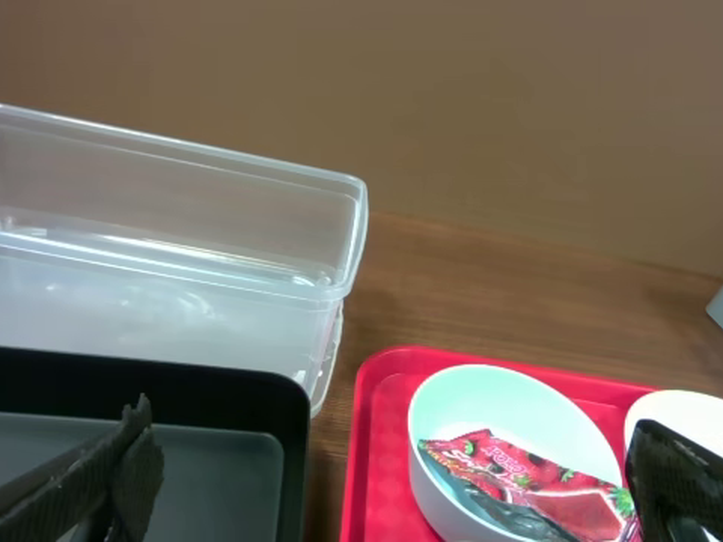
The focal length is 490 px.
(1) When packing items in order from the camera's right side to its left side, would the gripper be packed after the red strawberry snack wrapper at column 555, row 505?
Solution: yes
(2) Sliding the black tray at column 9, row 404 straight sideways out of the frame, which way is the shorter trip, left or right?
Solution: left
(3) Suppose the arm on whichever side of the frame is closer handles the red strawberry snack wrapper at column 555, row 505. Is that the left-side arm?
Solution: no
